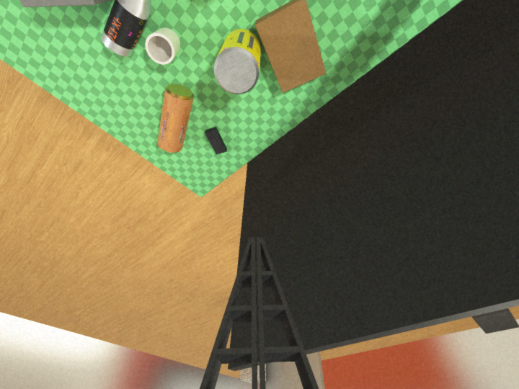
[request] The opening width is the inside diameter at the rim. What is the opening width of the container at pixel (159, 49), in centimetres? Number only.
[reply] 3.9
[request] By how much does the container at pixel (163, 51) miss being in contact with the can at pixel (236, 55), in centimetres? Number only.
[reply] 7.5
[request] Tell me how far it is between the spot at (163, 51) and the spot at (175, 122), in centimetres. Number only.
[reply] 12.3
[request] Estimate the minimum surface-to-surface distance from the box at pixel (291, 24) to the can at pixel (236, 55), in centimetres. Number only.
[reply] 0.8
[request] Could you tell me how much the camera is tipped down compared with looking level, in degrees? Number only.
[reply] 47
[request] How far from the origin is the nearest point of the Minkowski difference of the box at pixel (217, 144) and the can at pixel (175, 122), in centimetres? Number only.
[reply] 3.8
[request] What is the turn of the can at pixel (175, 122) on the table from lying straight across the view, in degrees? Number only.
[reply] 69
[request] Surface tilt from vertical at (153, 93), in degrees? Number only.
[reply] 90
